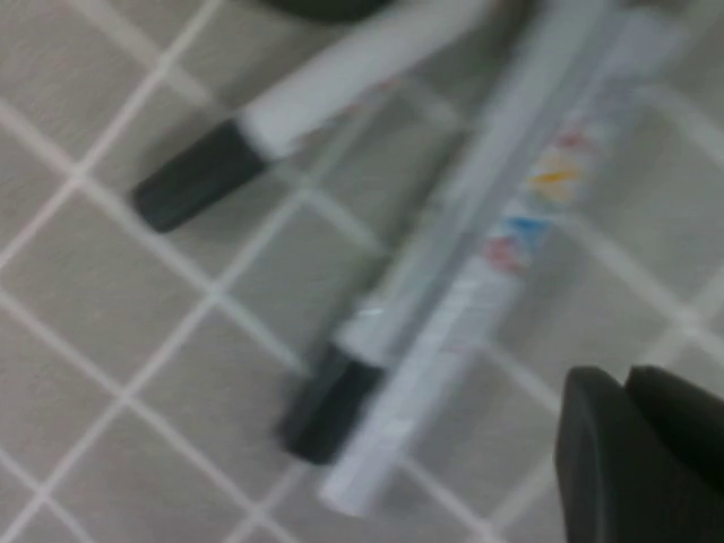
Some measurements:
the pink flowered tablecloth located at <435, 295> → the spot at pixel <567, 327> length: no pink flowered tablecloth visible
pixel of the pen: <498, 283>
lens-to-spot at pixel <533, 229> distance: 177 mm
